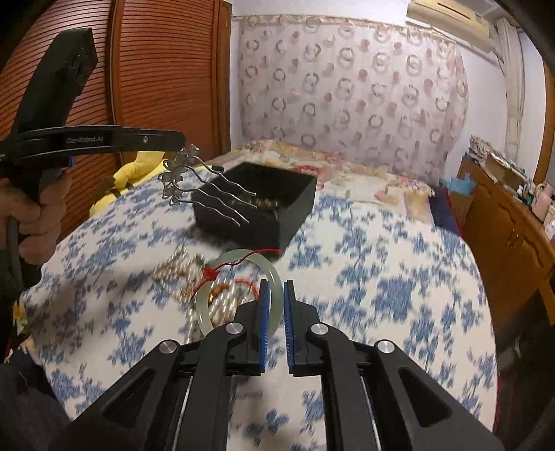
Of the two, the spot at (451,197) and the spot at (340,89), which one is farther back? The spot at (340,89)
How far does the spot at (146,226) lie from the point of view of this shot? 0.29 metres
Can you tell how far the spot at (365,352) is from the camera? 0.07 metres
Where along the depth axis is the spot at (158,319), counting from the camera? 0.18 metres
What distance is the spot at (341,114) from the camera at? 1.73 metres
